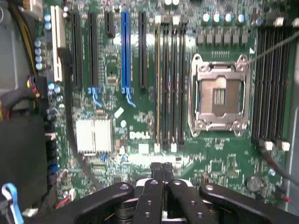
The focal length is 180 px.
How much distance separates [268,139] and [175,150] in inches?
4.67

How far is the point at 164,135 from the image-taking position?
239 mm

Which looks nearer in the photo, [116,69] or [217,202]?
[217,202]

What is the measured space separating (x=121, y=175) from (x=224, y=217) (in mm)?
177

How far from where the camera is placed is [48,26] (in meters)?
0.223

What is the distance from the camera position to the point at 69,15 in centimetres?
22.2

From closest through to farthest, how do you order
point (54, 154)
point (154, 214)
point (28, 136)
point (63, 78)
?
point (154, 214) → point (28, 136) → point (63, 78) → point (54, 154)

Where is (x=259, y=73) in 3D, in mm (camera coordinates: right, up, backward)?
(137, 51, -226)

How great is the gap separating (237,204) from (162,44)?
19.3 cm

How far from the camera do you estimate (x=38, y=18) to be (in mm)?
226

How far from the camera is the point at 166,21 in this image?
208 mm

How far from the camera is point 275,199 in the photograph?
0.814 ft

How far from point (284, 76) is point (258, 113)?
0.181 ft

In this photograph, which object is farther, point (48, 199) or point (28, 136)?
point (48, 199)

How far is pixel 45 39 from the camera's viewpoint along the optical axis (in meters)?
0.229

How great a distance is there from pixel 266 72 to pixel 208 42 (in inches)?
3.20

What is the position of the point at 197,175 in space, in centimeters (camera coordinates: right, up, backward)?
(6.5, -8.3, -24.8)

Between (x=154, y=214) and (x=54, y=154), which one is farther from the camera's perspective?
(x=54, y=154)

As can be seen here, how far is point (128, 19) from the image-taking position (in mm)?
219

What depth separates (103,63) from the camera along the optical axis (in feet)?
0.767

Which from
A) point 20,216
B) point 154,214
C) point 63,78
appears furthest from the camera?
point 63,78

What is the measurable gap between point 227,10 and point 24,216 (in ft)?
1.094

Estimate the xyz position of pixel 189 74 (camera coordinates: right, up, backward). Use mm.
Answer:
(51, 51, -231)
